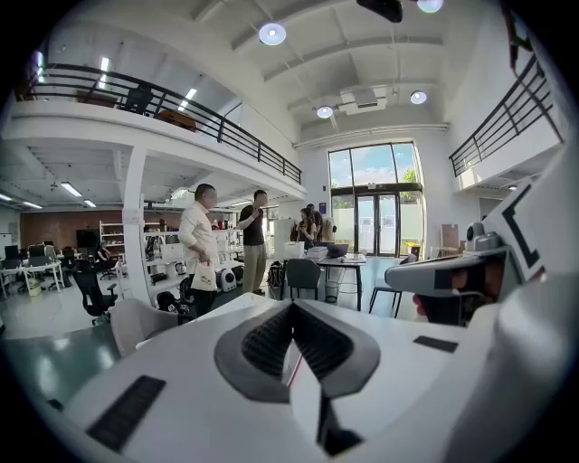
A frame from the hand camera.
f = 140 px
Input: Between point 210,146 and point 183,310, how far is it, in feet?
Output: approx. 8.8 feet
Input: Guess how far point 315,141 is from the lens. I need it in feet.
Output: approx. 15.9 feet
Input: Given point 336,188 and point 234,137, return the one closer to the camera.
Output: point 234,137
Input: which is deeper point 210,146 or point 355,235
Output: point 355,235
Input: What's the z-distance of point 310,270 from the camera, in feet?
Output: approx. 5.2 feet
